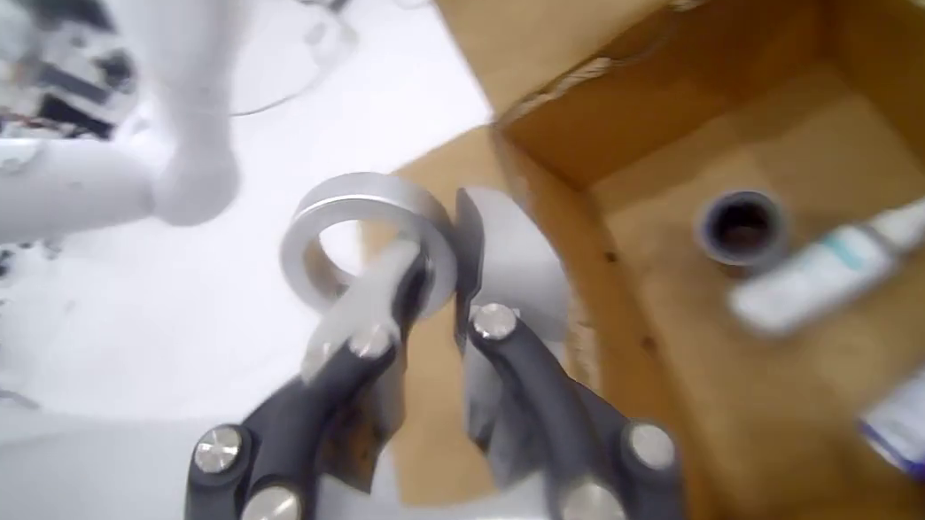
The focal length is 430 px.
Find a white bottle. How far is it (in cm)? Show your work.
Position in the image: (847, 261)
Endpoints: (828, 233), (863, 291)
Size in pixels = √((863 - 828)² + (291 - 233)²) = 68 px
True size ≈ 4.2 cm
Distance from the camera = focal length × true size / size in pixels = 430 × 4.2 / 68 = 26.6 cm
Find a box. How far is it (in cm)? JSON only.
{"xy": [678, 21], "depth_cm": 26.1}
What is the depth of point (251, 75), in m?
2.906
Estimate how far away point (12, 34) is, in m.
3.972
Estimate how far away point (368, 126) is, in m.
2.021
